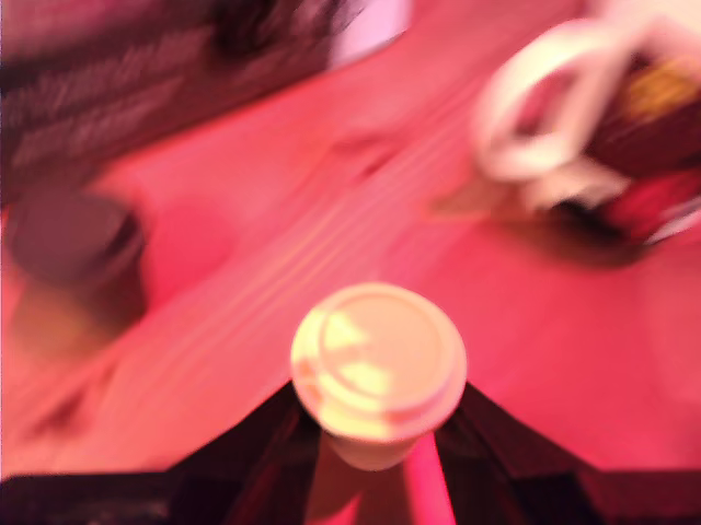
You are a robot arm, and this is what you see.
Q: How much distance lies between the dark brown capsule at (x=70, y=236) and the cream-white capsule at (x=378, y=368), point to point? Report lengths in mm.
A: Around 87 mm.
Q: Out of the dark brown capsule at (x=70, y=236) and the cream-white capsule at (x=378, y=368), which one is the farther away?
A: That would be the dark brown capsule.
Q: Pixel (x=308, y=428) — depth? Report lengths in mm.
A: Around 106 mm.
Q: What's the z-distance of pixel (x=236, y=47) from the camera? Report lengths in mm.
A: That's 194 mm.
